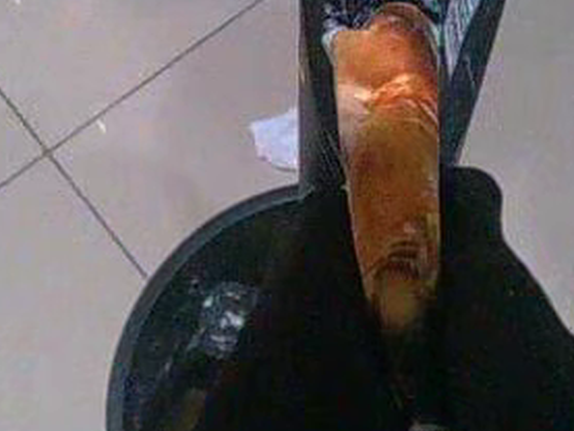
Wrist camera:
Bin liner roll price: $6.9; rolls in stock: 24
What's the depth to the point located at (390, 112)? 80 mm
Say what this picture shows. A shiny orange-brown item sits between dark gripper parts, above a rounded black object on a pale tiled floor.
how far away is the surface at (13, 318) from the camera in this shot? 745 mm
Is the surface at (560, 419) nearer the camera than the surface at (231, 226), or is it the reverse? the surface at (560, 419)
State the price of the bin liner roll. The bin liner roll costs $6.9.
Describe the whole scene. The view looks down at a light grey tiled floor with dark grout lines. Dark gripper parts and a rounded black shape fill much of the lower and right side, with a glossy orange-brown item between them. A small white scrap lies on the tiles nearby.
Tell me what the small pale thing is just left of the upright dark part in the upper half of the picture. It is a small white scrap that looks like paper or plastic, lying on the floor.
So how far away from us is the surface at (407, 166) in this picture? 77 mm
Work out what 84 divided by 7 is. 84 divided by 7 is 12.
